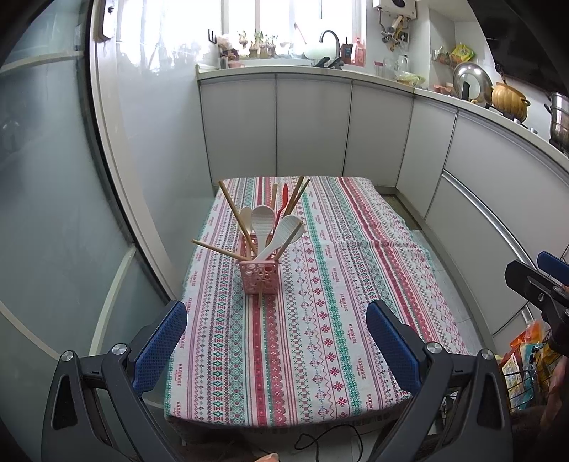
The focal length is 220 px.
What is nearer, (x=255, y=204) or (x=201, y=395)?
(x=201, y=395)

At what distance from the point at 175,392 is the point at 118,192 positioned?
1.142 ft

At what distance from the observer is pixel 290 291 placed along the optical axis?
0.439 m

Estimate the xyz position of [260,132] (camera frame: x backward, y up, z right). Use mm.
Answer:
(-1087, 585, -99)

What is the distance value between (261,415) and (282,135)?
3.923ft

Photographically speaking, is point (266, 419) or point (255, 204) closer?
point (266, 419)

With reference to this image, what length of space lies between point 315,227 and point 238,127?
80.3 cm

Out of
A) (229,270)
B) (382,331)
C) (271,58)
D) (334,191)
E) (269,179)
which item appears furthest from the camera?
(271,58)

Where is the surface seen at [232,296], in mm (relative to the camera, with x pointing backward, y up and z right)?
(-428, -114, -94)

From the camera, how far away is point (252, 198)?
0.716m

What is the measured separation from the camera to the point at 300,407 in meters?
0.264

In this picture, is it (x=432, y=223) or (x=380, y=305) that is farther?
(x=432, y=223)

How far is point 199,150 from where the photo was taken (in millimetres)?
1031

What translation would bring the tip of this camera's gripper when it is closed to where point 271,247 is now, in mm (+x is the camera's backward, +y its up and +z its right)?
(-259, 21, -11)

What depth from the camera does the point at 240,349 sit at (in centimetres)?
34.2

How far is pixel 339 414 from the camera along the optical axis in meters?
0.253

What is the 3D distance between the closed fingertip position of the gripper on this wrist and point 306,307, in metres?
0.302

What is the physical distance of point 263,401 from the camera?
0.901ft

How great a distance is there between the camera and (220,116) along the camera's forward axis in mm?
1011

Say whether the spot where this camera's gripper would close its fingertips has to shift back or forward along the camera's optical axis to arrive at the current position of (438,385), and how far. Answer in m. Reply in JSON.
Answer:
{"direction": "back", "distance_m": 0.087}

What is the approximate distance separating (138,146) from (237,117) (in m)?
0.677

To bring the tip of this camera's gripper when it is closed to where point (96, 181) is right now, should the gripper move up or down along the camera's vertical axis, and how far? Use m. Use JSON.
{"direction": "up", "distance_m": 0.128}

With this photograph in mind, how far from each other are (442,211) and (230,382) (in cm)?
112.8

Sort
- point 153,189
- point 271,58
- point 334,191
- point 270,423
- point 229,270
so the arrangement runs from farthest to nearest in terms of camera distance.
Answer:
1. point 271,58
2. point 334,191
3. point 153,189
4. point 229,270
5. point 270,423

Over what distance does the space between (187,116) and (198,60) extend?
0.379 meters

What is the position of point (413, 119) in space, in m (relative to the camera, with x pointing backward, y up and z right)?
(-0.971, 0.720, 0.803)

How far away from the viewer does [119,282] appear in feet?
0.953
